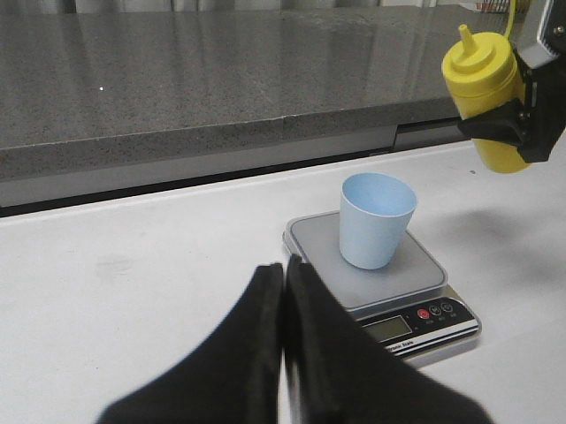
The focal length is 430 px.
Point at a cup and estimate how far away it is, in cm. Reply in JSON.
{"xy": [378, 203], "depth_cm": 46.2}
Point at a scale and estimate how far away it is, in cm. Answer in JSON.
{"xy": [405, 304], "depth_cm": 44.4}
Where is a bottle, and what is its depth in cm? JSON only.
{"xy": [480, 70], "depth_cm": 38.9}
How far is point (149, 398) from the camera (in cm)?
6.0
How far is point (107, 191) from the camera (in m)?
0.590
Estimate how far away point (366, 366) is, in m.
0.071
